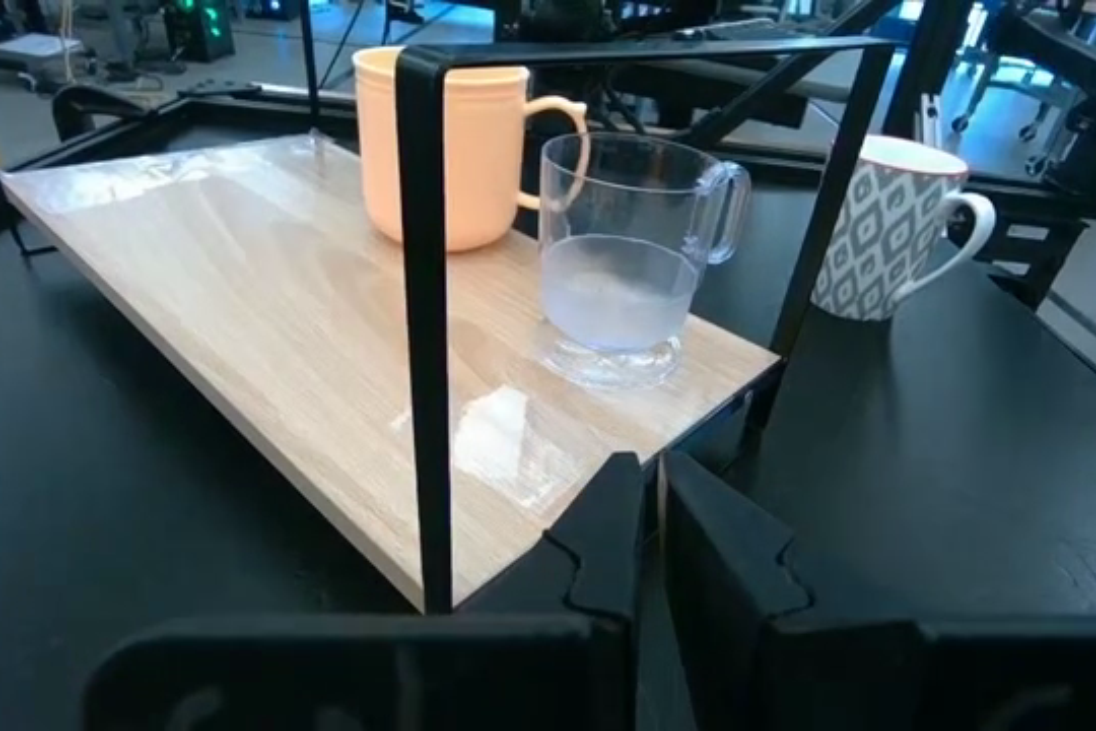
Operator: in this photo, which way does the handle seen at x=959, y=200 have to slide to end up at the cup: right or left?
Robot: left
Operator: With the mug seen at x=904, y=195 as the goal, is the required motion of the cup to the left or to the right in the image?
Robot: right
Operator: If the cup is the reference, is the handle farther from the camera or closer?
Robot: farther
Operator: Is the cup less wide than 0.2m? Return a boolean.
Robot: True
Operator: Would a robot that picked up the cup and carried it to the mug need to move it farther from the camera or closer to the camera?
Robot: farther
